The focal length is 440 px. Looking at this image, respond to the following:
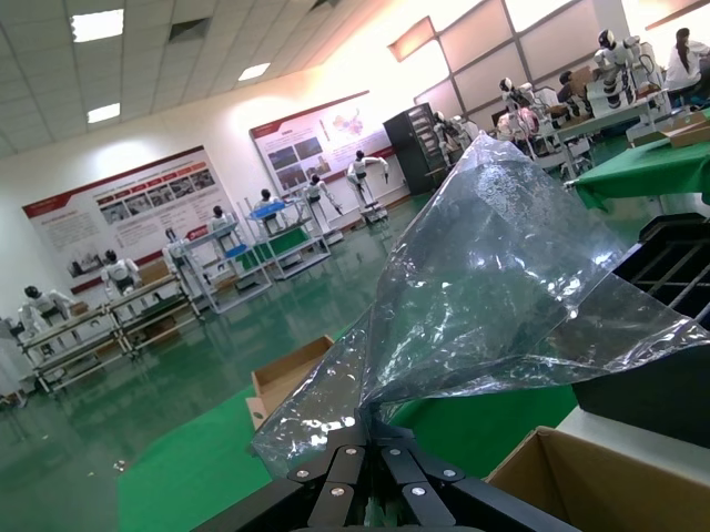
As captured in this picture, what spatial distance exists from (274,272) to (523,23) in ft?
18.808

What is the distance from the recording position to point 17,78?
501.5cm

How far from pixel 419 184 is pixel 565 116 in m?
4.236

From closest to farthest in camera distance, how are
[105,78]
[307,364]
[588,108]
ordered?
1. [307,364]
2. [588,108]
3. [105,78]

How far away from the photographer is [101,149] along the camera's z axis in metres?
7.313

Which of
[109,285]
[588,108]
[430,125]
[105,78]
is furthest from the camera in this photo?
[430,125]

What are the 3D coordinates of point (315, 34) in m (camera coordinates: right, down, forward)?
(-0.626, -3.954, 7.452)

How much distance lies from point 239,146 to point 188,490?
8063 mm

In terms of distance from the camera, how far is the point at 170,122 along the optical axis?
778.4 cm

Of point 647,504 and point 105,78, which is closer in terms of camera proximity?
point 647,504

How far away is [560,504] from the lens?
1.317 ft

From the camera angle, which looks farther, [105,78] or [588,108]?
[105,78]

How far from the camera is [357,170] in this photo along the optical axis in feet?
27.282

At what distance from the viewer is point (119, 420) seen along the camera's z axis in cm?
417.4

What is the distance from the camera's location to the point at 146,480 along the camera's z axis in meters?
0.998

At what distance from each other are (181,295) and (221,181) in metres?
2.592

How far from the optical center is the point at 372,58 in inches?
358.35

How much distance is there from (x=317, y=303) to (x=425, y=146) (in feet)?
14.782

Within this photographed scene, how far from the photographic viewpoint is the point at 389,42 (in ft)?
29.079

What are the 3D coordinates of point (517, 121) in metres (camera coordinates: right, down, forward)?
(2.427, -2.097, 6.351)

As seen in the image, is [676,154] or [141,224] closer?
[676,154]

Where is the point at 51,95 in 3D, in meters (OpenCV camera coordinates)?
(-3.962, -2.223, 5.676)

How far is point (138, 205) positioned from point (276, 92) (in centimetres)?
340.9
